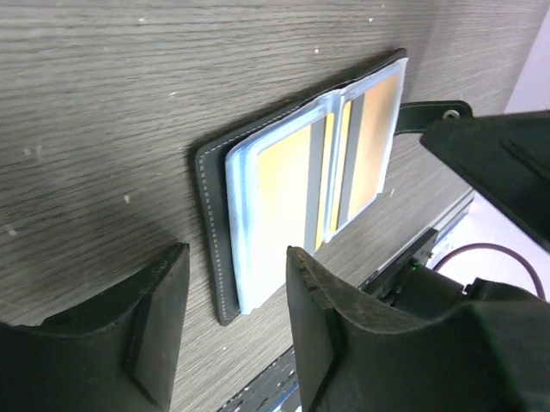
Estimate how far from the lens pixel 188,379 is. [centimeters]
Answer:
Around 19.2 cm
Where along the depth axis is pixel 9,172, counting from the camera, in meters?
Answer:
Around 0.086 m
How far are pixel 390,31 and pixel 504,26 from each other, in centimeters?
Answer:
Around 25.2 cm
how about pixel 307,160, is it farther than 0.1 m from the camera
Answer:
Yes
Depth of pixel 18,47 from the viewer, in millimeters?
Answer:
Around 78 mm
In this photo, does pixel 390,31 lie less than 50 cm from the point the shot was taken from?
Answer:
Yes
